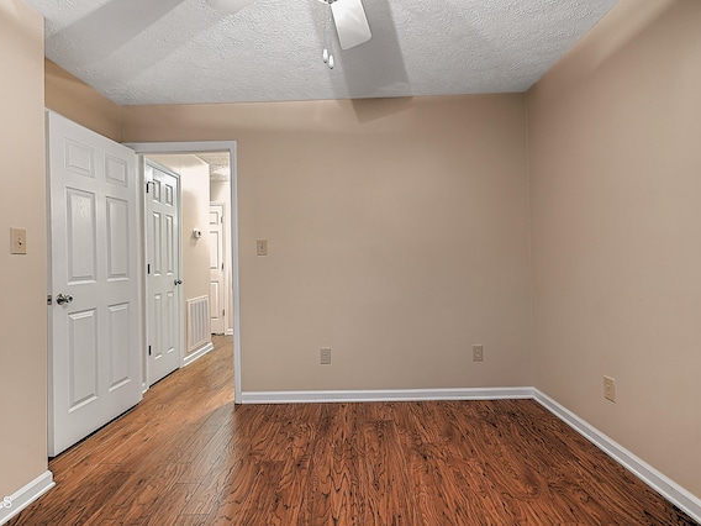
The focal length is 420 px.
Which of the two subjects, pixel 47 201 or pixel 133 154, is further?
pixel 133 154

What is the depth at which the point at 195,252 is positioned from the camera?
4.83 metres

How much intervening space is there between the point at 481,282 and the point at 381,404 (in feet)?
4.01

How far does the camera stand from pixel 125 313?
3054 mm

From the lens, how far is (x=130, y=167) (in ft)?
10.4

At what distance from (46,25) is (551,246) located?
3.29m

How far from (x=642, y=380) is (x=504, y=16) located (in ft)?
6.45

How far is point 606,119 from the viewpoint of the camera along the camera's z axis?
228 centimetres

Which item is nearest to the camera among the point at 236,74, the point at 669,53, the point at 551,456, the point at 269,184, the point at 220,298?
the point at 669,53

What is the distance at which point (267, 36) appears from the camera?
2.31m

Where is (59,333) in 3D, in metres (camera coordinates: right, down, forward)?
(-1.67, 0.41, 2.37)

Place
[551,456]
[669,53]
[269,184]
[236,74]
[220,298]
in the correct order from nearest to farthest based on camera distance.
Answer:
[669,53], [551,456], [236,74], [269,184], [220,298]

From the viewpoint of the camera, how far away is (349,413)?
2998 mm

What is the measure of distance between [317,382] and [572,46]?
2.86m

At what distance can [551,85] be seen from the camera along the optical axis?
286 centimetres

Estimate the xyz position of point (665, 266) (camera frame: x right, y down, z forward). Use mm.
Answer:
(1413, 14, 1894)

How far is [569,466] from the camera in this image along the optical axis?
2.18m

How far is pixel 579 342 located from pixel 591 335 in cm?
15

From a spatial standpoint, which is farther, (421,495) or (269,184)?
(269,184)

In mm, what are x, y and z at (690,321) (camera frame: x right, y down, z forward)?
(1420, 245, 1767)

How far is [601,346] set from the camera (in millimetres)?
2384

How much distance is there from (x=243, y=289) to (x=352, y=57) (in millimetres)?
1843

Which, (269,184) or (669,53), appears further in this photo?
(269,184)
